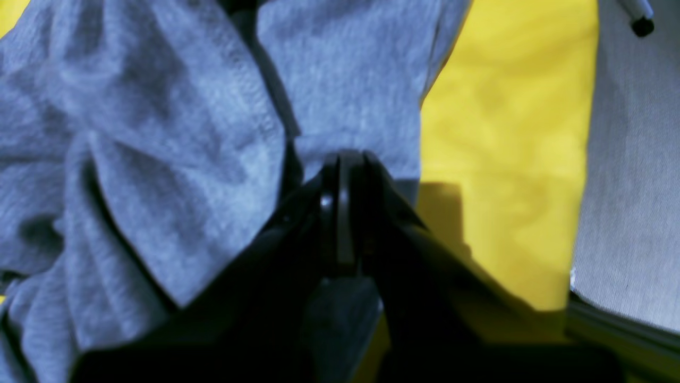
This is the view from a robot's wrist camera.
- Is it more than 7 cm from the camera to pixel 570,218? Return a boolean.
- true
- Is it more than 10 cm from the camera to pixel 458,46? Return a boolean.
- true
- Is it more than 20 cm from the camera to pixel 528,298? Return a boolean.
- false
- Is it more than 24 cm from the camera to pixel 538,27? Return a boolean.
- false
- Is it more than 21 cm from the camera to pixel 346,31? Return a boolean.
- false
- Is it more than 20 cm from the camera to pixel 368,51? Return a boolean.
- false
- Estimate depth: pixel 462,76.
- about 14.4 cm
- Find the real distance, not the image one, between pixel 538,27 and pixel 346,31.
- about 9.9 cm
